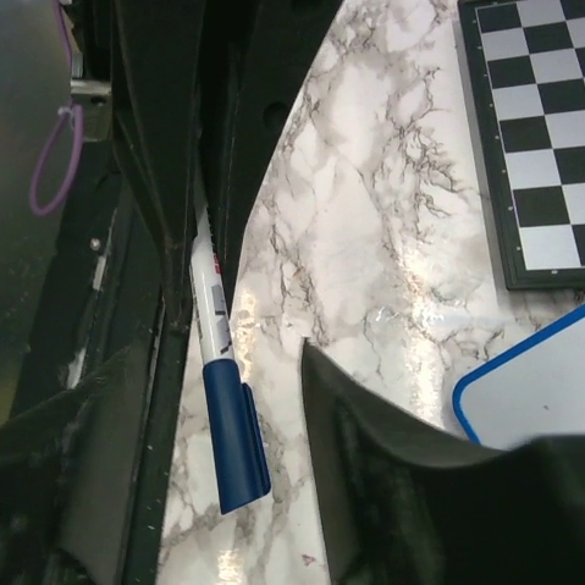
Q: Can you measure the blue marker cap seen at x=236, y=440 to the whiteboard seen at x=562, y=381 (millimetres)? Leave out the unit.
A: 232
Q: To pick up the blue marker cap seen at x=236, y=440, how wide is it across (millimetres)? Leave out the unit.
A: 13
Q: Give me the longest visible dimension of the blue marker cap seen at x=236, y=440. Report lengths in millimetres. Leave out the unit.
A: 39
